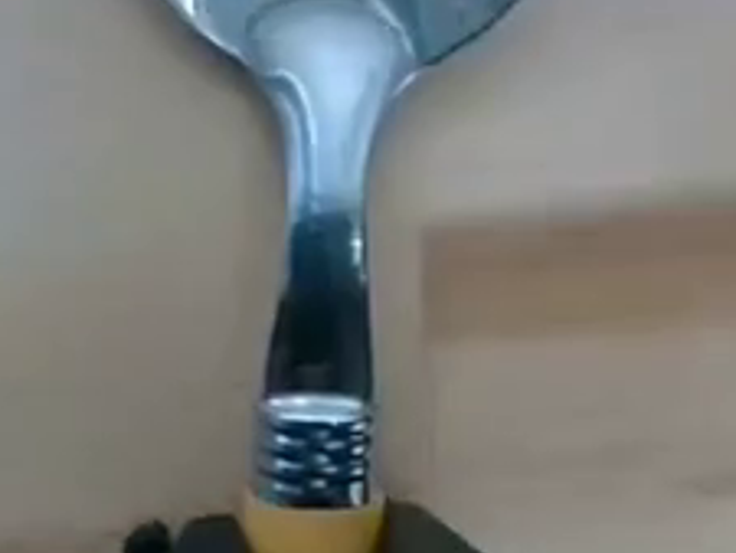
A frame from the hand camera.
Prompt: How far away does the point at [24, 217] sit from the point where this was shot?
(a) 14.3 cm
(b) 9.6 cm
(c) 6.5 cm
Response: b

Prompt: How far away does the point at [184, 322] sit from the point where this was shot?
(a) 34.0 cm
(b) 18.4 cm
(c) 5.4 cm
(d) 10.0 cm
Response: d

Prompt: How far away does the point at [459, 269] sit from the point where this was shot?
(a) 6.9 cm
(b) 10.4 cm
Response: b

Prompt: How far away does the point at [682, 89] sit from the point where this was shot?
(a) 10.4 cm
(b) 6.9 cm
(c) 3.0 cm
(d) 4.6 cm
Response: a

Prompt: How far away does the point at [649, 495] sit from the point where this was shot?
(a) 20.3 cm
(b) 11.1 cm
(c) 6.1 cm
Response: b

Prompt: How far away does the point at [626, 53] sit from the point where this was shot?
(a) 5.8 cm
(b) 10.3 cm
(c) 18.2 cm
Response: b

